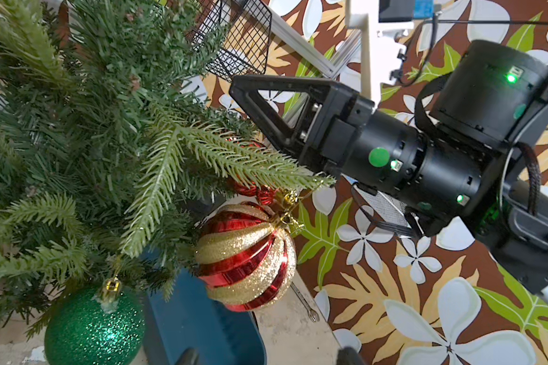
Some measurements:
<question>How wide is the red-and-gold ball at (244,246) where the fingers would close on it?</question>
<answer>Just about 0.071 meters.</answer>
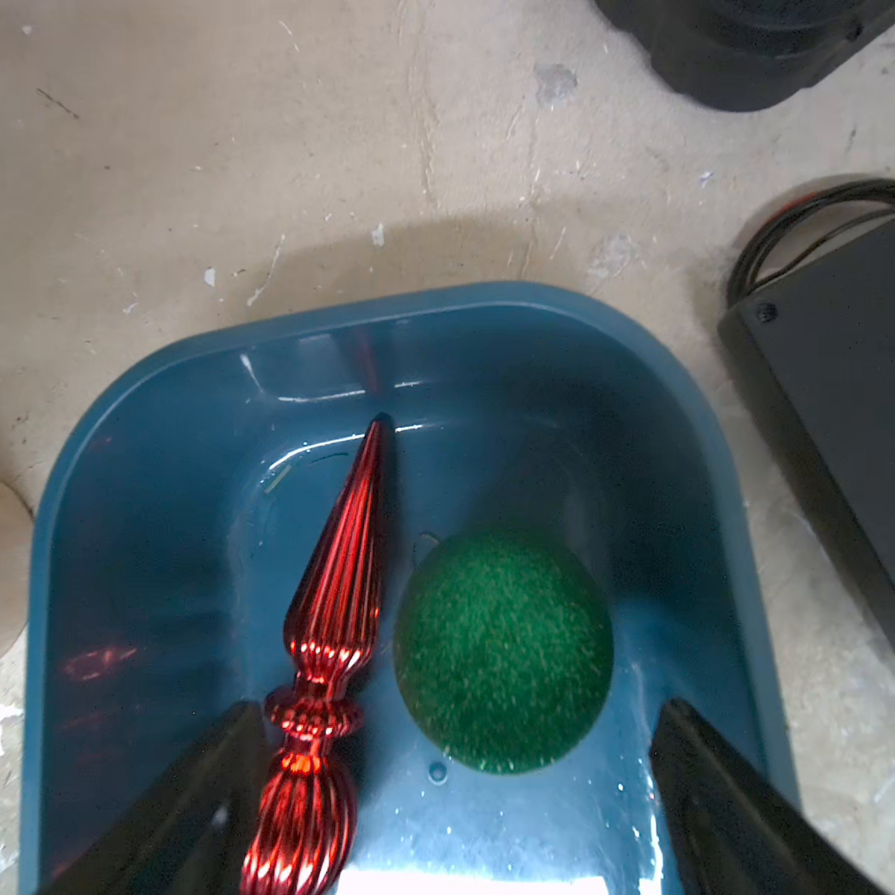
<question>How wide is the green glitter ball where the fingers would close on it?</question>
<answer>Just about 0.053 meters.</answer>
